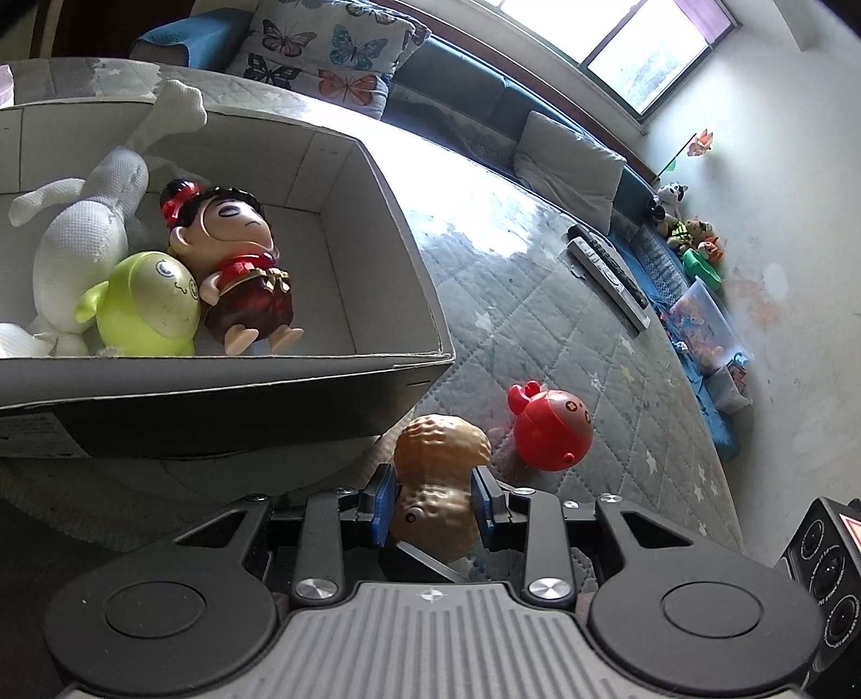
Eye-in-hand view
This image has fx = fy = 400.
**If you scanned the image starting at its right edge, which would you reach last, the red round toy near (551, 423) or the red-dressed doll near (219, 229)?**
The red-dressed doll

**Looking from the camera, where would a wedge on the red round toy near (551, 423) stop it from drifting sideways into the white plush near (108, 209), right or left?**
Left

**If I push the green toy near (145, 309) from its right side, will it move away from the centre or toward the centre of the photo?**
Away from the centre

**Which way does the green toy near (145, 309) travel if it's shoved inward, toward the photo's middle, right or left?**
Right

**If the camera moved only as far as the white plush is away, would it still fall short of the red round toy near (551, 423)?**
Yes

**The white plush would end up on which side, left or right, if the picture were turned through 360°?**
Left

